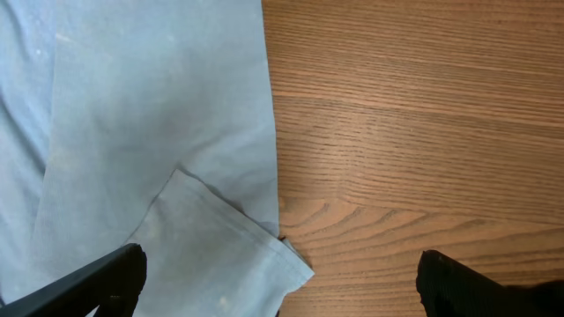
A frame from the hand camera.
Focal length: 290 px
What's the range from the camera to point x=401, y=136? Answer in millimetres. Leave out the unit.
253
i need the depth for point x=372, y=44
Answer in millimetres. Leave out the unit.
243
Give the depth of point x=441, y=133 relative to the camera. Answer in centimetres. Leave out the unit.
25.4
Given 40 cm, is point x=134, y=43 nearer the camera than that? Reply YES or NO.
YES.
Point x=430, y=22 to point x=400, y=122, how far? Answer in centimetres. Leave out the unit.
8.9
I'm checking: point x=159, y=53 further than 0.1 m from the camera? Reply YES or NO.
YES.
